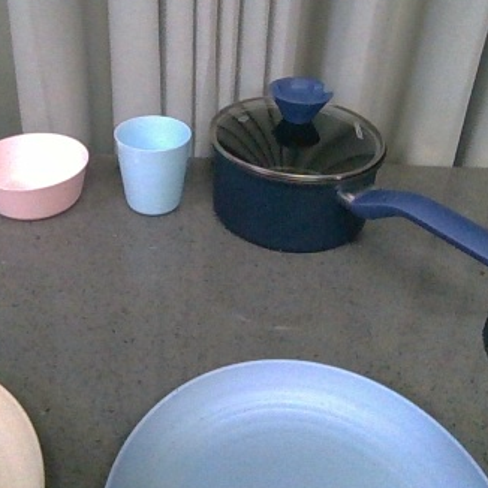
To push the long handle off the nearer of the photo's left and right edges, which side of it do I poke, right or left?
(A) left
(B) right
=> A
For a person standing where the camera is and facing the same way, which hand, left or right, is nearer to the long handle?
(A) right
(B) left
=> A
